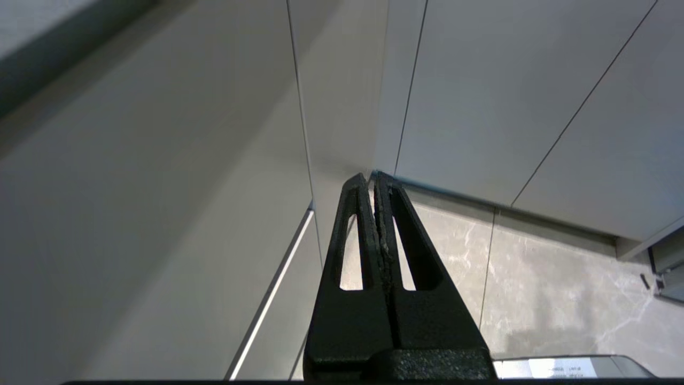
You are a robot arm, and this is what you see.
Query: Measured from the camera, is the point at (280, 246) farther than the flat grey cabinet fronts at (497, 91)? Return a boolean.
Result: False
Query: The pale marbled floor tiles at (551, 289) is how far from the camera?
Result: Roughly 88.8 centimetres
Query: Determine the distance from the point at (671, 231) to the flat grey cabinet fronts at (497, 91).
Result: Roughly 54.2 centimetres
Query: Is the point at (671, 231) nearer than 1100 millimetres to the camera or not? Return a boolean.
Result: True
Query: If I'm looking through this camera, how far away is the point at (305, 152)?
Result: Roughly 41.7 centimetres
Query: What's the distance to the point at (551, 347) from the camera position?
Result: Roughly 81.5 centimetres
